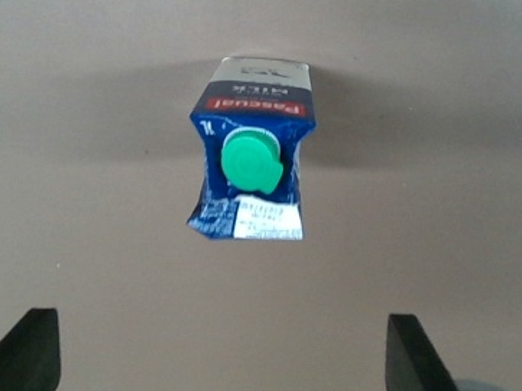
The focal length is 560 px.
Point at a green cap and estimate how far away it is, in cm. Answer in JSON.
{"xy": [252, 167], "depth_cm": 30.2}
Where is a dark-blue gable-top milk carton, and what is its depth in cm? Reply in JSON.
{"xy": [252, 117], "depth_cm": 31.1}
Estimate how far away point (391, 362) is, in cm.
14.5
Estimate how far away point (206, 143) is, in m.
0.310
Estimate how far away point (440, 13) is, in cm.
47.1
